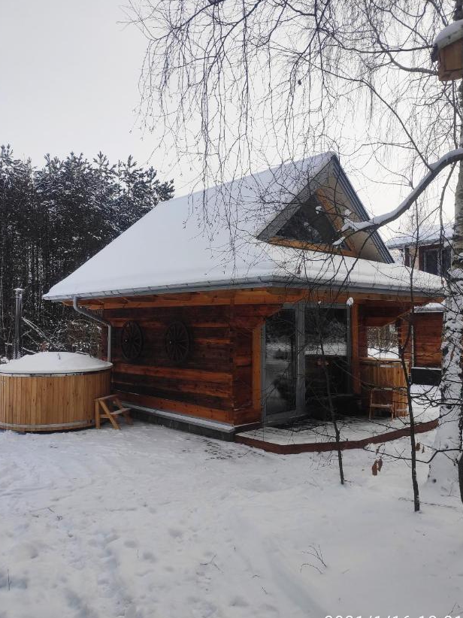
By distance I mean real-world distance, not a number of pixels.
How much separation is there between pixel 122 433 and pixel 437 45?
7667 mm

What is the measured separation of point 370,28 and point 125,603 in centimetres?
556

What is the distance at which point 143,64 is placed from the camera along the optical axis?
12.5 feet

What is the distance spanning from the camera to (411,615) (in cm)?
293

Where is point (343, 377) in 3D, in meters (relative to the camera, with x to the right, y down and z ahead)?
(2.59, 1.58, 10.25)

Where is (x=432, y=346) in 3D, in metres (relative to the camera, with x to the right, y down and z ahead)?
(7.01, 1.30, 15.39)

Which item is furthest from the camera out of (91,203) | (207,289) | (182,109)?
(91,203)

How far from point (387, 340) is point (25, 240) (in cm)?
2424

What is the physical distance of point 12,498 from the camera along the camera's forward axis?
5146 millimetres

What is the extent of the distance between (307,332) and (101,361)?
4.38 metres

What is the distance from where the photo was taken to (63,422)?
8537mm

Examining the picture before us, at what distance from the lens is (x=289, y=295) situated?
6.70 meters

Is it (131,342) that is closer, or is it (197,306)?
(197,306)

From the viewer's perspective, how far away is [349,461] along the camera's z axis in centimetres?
645

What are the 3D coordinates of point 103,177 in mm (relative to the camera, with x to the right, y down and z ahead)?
(-8321, -8515, 28695)

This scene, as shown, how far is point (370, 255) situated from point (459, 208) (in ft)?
15.6

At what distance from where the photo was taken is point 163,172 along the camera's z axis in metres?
4.02

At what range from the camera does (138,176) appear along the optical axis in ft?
96.2

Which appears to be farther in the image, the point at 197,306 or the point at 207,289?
the point at 197,306

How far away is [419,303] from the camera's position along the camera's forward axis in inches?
314

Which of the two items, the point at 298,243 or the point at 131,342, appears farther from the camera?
the point at 131,342

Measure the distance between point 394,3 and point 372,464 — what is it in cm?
555

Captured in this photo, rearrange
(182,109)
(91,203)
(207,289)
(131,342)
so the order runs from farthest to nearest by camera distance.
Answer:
(91,203) → (131,342) → (207,289) → (182,109)
